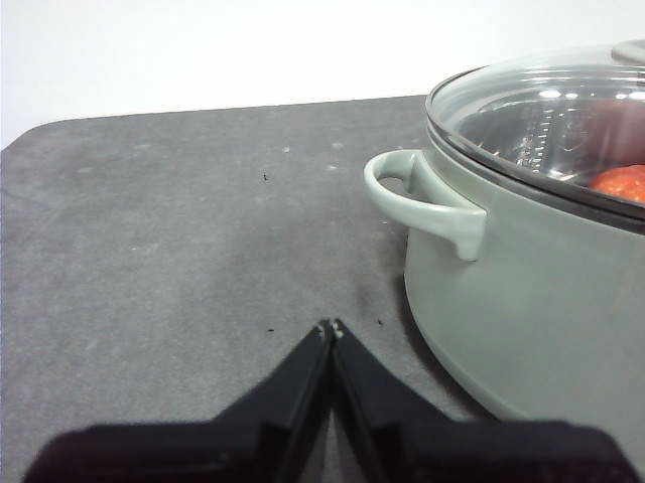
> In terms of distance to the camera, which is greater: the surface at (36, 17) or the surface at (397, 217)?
I think the surface at (36, 17).
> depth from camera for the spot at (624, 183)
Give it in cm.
Maybe 26.4 cm.
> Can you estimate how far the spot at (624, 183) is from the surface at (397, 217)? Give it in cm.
15.6 cm
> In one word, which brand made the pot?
Unknown
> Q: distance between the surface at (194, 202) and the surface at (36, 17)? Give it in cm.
Approximately 42.9 cm.
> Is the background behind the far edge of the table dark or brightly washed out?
Brightly washed out
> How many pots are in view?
There is one pot in view.
